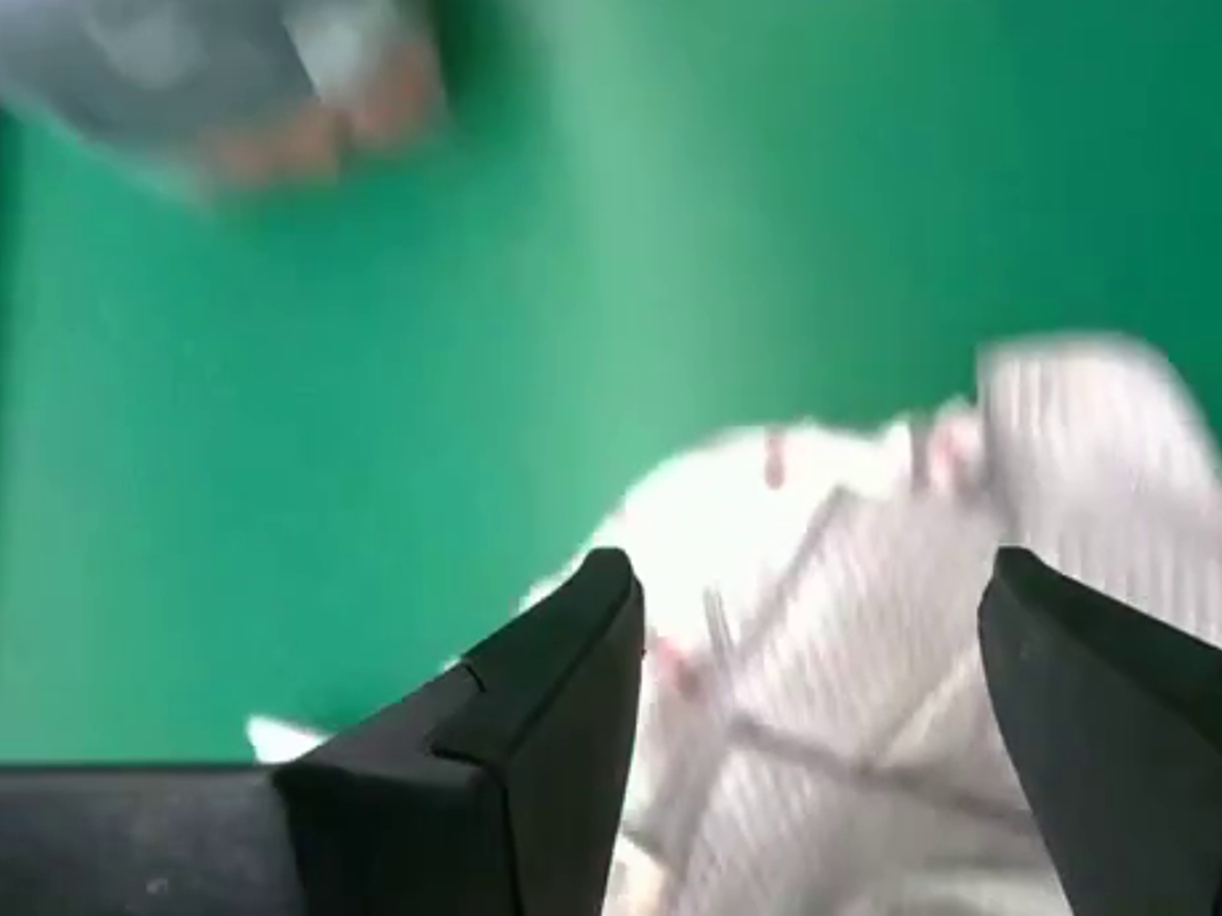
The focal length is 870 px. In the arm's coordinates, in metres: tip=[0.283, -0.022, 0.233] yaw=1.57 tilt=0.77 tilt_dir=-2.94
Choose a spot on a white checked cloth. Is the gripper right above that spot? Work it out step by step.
White checked cloth: pixel (938, 621)
Spot straight below the gripper: (870, 718)
Gap right in the image ≈ 0.022 m
Gap up in the image ≈ 0.027 m
Image right, in the arm's axes = (cos(yaw), sin(yaw)) = (cos(1.57), sin(1.57)) = (0.001, 1.000)
Image up, in the arm's axes = (-sin(yaw), cos(yaw)) = (-1.000, 0.001)
Move = gap right × image right + gap up × image up = 0.022 × (0.001, 1.000) + 0.027 × (-1.000, 0.001) = (-0.027, 0.022) m
Target = tip + move = (0.283, -0.022) + (-0.027, 0.022) = (0.256, 0.000) m
Length of the move = √((-0.027)² + 0.022²) = 0.035 m
Lined up (within 0.02 m)? 0.035 ≥ 0.02, so no
